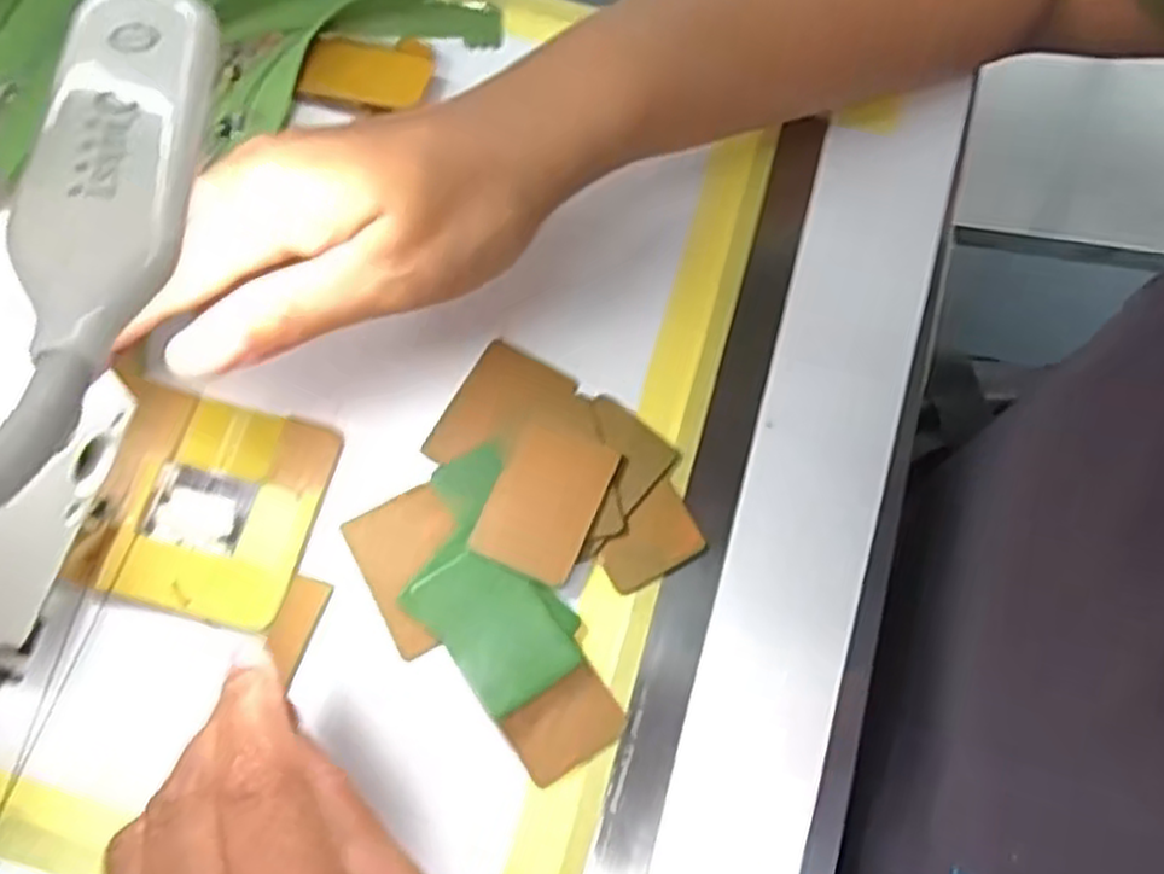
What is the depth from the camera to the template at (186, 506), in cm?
30.2
